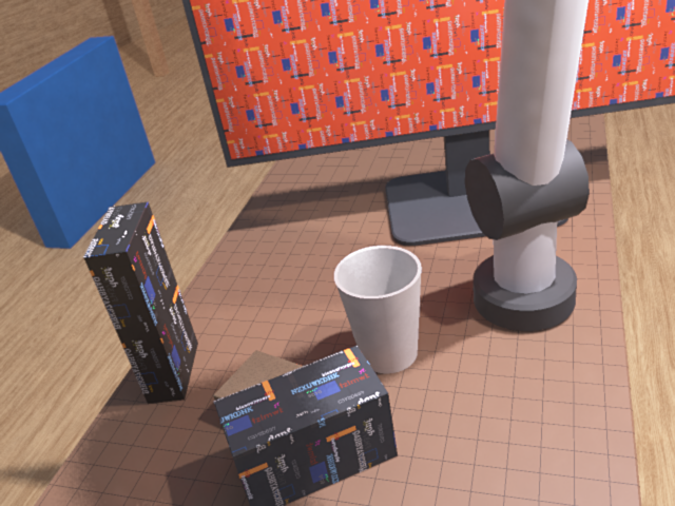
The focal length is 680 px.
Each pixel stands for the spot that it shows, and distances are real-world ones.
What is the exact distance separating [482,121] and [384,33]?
16.5cm

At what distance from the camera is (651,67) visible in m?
0.80

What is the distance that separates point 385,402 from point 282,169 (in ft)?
1.95

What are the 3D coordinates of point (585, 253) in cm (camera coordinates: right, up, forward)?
(28.4, -0.1, 77.9)

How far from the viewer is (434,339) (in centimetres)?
69.8

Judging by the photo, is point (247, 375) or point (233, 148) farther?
point (233, 148)

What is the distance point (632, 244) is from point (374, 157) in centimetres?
117.4

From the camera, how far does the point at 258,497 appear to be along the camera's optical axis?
0.54 metres

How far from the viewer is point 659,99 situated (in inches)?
32.42

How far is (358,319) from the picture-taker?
0.63 meters

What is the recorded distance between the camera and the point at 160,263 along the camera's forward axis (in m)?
0.66

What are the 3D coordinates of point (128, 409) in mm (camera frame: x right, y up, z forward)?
(-210, -157, 681)

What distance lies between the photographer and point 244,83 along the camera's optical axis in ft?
2.63

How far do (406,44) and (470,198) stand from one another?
22.1 cm

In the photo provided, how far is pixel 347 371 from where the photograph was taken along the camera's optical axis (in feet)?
1.86

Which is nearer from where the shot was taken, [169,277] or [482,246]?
[169,277]

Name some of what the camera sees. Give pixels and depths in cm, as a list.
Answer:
- monitor [403,84]: 80.7 cm
- cup [383,315]: 61.5 cm
- box [143,300]: 60.8 cm

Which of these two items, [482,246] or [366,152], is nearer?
[482,246]
